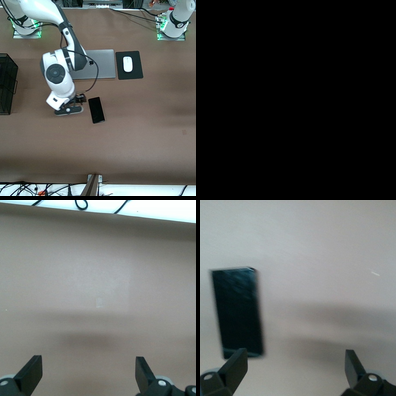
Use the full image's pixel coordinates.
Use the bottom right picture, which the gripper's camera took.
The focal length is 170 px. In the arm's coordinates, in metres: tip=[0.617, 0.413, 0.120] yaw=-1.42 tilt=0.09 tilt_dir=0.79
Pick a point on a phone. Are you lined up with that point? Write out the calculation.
Phone: pixel (237, 311)
Spot straight below the gripper: (305, 324)
Offset right in the image ≈ -0.116 m
Offset up in the image ≈ 0.023 m
Image right, in the arm's axes = (cos(yaw), sin(yaw)) = (cos(-1.42), sin(-1.42)) = (0.150, -0.989)
Image up, in the arm's axes = (-sin(yaw), cos(yaw)) = (0.989, 0.150)
Move = offset right × image right + offset up × image up = -0.116 × (0.150, -0.989) + 0.023 × (0.989, 0.150) = (0.005, 0.118) m
Goal = tip + move = (0.617, 0.413) + (0.005, 0.118) = (0.622, 0.531) m
Length of the move = √(0.005² + 0.118²) = 0.118 m
Lined up (within 0.02 m)? 0.118 ≥ 0.02, so no
